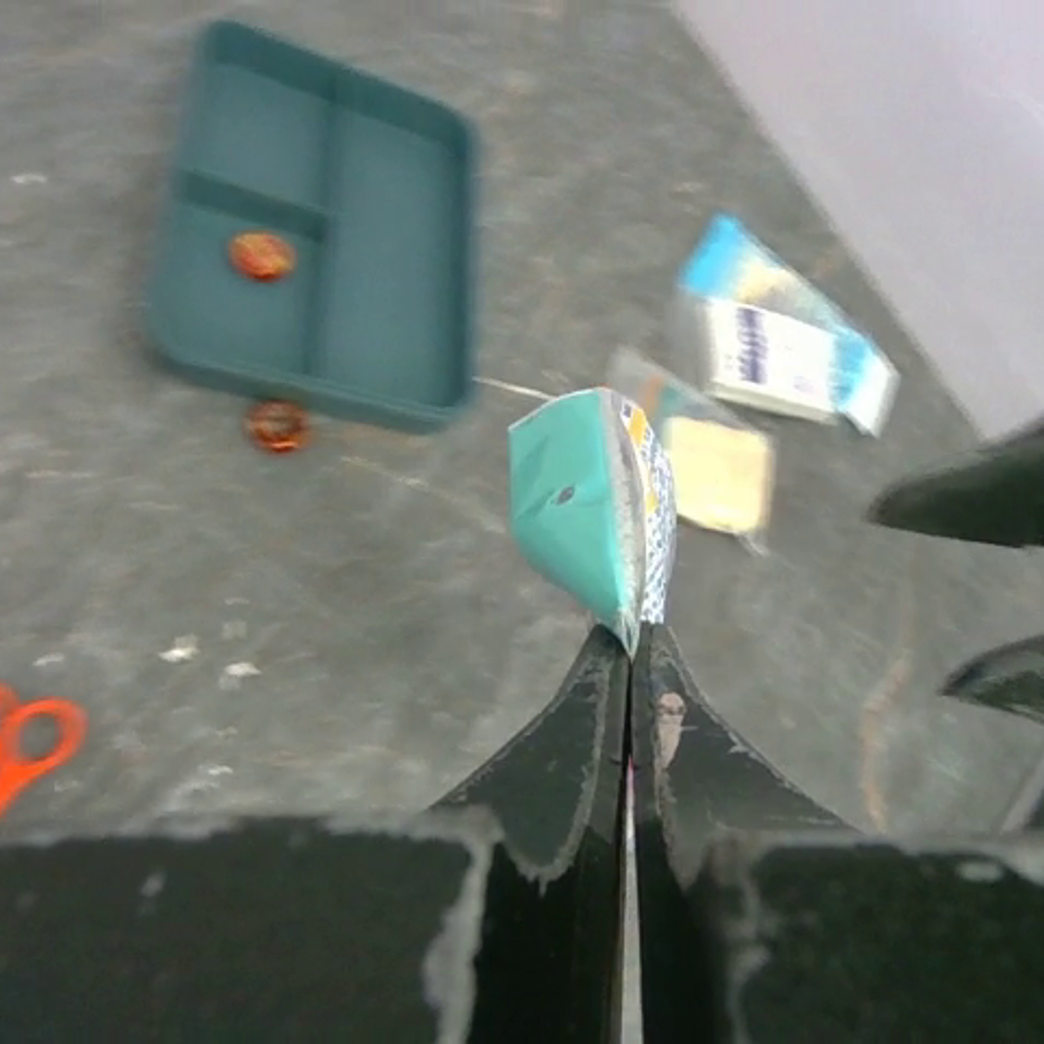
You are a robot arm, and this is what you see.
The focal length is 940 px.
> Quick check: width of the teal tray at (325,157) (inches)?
about 6.1 inches
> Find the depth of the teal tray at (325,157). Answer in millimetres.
about 517 millimetres
